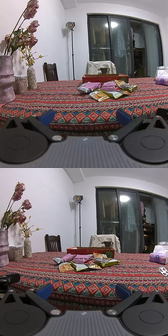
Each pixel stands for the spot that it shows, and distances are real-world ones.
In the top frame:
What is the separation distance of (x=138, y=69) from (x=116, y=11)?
2.055 meters

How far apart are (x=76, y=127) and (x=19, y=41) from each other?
1.756 ft

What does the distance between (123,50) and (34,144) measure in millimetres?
2993

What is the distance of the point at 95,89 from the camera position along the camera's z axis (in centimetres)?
51.2

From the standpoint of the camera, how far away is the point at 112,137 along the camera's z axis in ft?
0.195

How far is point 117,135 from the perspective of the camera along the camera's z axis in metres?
0.062

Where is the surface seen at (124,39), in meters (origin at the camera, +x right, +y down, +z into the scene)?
(1.185, -1.343, 2.473)

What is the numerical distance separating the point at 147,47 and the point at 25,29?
2894 millimetres

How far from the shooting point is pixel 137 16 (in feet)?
6.448

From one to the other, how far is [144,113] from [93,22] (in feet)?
8.678

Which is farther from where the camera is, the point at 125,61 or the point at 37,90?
the point at 125,61

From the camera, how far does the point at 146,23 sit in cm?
206.9

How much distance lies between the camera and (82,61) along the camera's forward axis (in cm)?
223.4

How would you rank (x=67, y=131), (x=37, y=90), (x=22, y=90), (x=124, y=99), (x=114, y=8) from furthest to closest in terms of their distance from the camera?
(x=114, y=8) > (x=37, y=90) > (x=22, y=90) > (x=124, y=99) > (x=67, y=131)

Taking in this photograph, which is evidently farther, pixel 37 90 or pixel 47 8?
pixel 47 8

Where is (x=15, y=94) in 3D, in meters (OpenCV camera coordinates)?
(-0.468, 0.069, 0.540)

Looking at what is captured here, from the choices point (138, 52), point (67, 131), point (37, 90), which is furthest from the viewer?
point (138, 52)

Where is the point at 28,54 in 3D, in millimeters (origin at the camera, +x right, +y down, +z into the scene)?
(-437, -234, 643)

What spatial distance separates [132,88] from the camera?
1.565 ft

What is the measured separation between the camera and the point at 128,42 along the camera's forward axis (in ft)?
8.062

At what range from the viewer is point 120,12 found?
6.539ft

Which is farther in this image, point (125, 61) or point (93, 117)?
point (125, 61)

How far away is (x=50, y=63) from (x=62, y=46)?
0.814m
